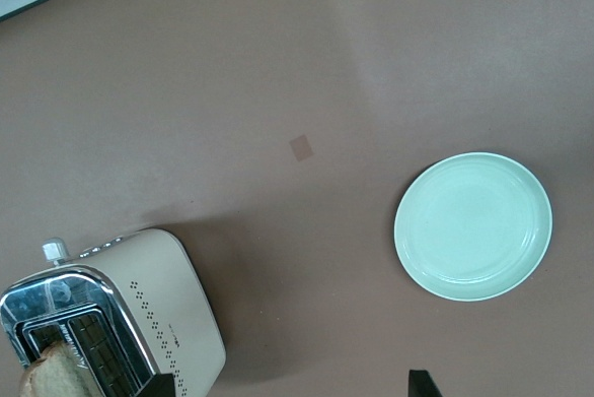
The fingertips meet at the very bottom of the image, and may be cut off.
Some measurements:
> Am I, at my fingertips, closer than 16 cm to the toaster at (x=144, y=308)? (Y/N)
N
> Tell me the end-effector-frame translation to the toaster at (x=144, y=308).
18.9 cm to the left, then 4.9 cm down, then 27.6 cm forward
